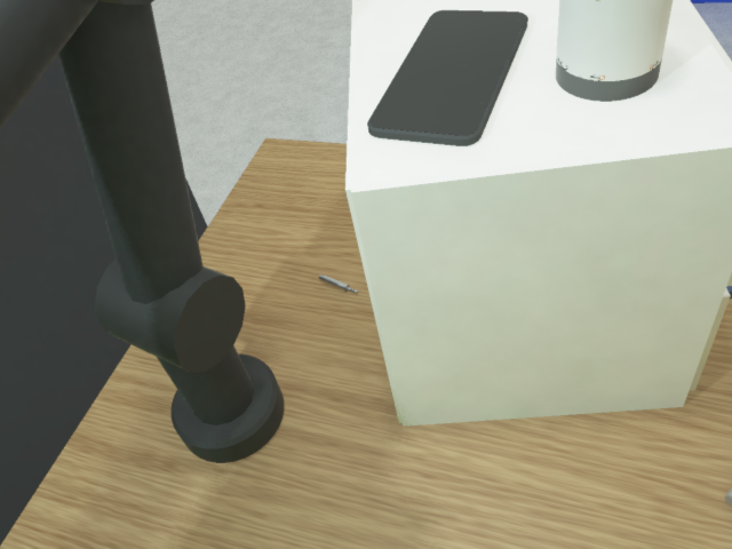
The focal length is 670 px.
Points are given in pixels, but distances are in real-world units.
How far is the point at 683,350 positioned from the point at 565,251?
0.523ft

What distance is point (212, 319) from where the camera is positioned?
0.512 metres

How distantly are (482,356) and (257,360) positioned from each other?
9.00 inches

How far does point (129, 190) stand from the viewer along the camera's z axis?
0.439 m

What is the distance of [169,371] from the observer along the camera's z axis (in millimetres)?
551

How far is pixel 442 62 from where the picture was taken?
480 millimetres

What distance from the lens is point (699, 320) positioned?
19.80 inches

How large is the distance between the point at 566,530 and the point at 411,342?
194 mm

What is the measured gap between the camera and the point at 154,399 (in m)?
0.682

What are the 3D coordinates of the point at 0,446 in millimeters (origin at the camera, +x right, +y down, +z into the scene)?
(-448, 211, 814)

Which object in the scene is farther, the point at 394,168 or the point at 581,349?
the point at 581,349

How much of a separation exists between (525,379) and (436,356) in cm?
8.2

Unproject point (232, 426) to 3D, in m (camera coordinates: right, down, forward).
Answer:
(-0.120, 0.137, 0.606)

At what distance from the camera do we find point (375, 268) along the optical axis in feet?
1.516

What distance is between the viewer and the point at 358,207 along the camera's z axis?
421 millimetres
